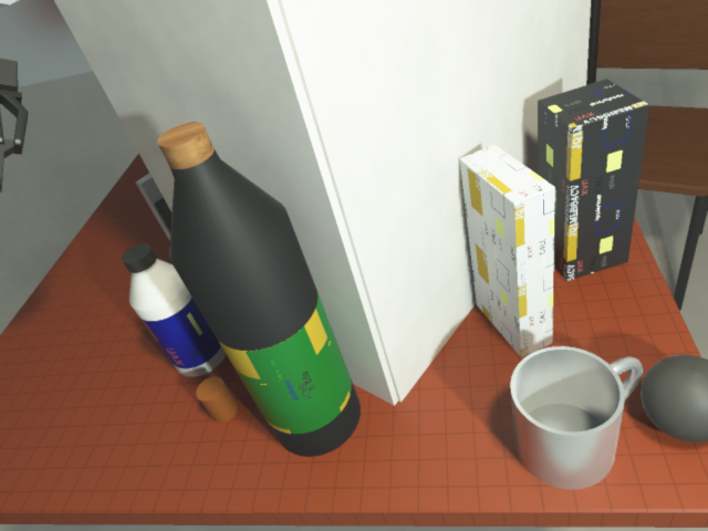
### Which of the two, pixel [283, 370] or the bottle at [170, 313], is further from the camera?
bottle at [170, 313]

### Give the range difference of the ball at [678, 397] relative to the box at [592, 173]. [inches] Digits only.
-4.0

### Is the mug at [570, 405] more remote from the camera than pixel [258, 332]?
Yes

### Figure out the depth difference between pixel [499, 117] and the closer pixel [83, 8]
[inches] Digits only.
4.2

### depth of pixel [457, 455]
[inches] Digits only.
18.3

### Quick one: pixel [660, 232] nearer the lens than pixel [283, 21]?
No

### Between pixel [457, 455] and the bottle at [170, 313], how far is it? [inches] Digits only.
12.1

